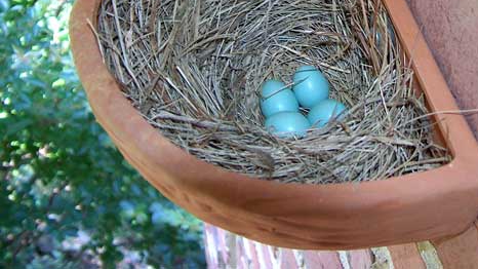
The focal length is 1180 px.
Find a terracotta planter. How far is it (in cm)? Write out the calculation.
Position in the image: (276, 198)
Opposite edges: (73, 10), (464, 226)
Span in pixels = √((464 - 73)² + (226 - 10)²) = 447 px
True span ≈ 19.0 cm
Depth = focal length · true span / span in pixels = 1180 · 19.0 / 447 = 50.2 cm
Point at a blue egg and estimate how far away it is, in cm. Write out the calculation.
Position in the image: (287, 124)
Opposite edges: (265, 123), (309, 124)
Span in pixels = √((309 - 265)² + (124 - 123)²) = 44 px
True span ≈ 2.4 cm
Depth = focal length · true span / span in pixels = 1180 · 2.4 / 44 = 64.4 cm
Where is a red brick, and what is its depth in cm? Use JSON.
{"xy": [452, 11], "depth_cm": 56.1}
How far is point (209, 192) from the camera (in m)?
0.490
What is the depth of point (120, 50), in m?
0.604
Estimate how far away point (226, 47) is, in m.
0.683
